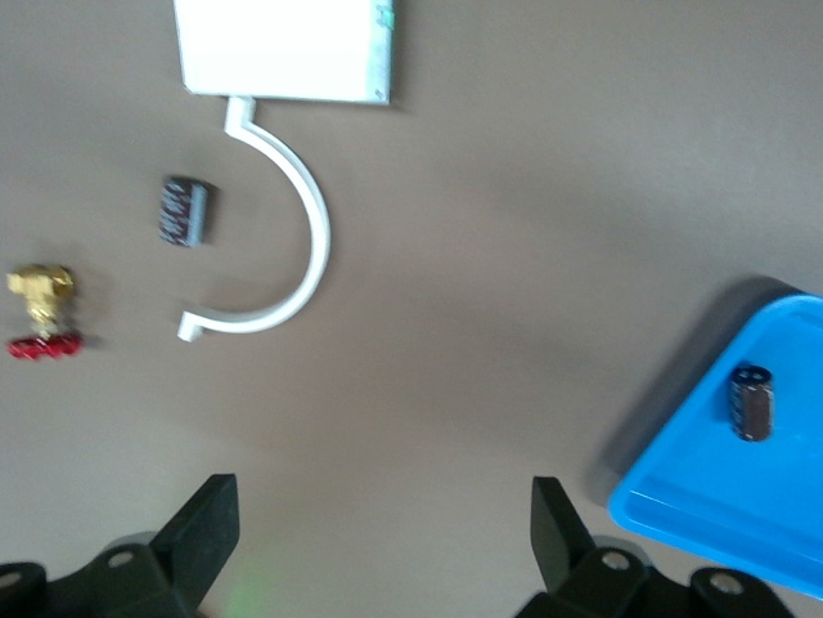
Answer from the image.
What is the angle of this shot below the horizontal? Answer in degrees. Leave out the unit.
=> 66
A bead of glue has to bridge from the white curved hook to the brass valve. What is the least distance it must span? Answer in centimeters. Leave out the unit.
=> 10
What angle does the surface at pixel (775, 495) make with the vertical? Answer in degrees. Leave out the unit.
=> 89
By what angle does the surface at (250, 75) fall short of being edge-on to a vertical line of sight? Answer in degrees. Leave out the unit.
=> 89
